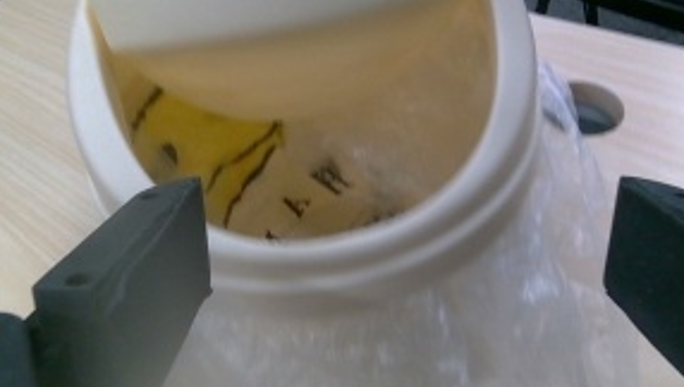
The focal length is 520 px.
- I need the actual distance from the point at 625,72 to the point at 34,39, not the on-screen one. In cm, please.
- 48.5 centimetres
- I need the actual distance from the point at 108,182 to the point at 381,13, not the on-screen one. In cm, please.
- 7.3 centimetres
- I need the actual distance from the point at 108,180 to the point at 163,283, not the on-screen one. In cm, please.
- 5.2 centimetres
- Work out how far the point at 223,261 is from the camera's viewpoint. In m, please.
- 0.114 metres
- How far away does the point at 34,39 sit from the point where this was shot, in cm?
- 46.8 centimetres
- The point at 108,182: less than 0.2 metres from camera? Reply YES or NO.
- YES
